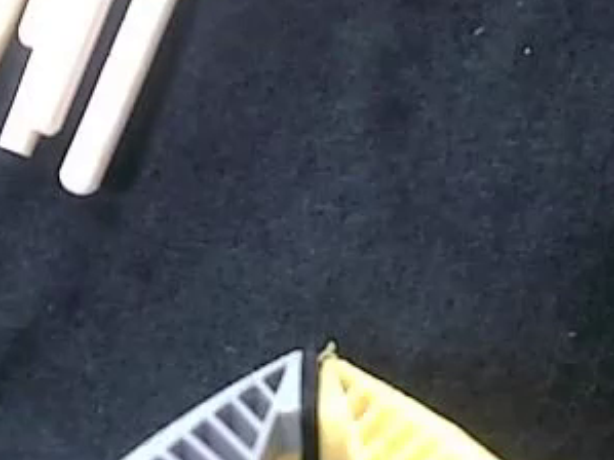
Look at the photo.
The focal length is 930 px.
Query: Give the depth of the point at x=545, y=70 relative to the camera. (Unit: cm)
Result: 14.5 cm.
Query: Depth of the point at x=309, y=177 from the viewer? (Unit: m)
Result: 0.152 m.
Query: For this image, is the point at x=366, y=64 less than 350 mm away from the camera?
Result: Yes.
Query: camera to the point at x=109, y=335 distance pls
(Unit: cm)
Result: 16.1 cm.
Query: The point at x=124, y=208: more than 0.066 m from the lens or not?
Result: Yes.
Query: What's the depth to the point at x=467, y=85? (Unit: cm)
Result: 14.7 cm.
